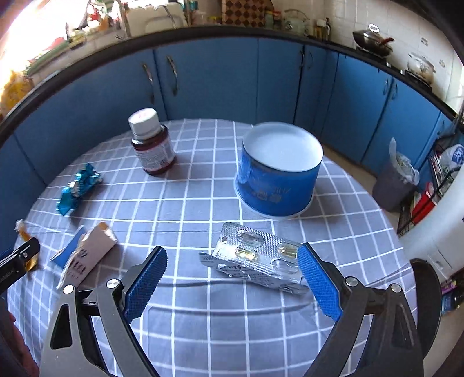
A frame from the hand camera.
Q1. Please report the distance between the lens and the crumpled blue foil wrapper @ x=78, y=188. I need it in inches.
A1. 6.3 inches

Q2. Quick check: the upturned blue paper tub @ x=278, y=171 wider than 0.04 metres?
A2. Yes

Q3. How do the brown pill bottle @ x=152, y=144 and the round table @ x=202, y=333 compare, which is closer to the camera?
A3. The round table

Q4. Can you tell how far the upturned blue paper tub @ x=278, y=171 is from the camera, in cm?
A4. 12.5 centimetres

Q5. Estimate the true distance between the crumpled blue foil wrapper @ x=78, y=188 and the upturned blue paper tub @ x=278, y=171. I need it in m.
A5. 0.227 metres

